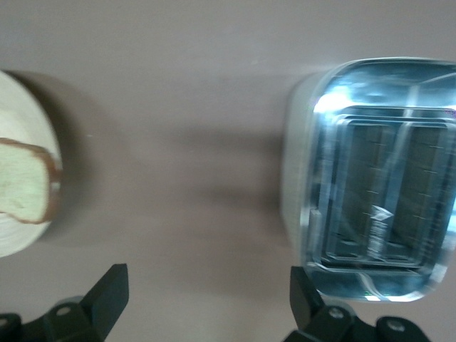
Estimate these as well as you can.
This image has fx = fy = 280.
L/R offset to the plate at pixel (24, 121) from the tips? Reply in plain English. To be in line with the plate, the fingertips should slide 31.5cm to the left.
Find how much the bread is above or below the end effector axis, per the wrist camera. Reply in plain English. Viewed through the wrist-mounted camera, the bread is displaced vertically from the gripper's boresight by 2.1cm up.
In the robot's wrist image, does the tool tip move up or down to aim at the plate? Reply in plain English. To point right at the plate, the image-frame shift for the gripper is up.
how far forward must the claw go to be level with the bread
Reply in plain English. Measured along the approach axis, the fingertips are short of the bread by 30.7cm.
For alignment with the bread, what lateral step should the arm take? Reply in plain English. The left/right displacement of the bread relative to the tool tip is 32.6cm to the left.
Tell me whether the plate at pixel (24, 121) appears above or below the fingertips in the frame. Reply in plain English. The plate at pixel (24, 121) appears above the fingertips in the frame.
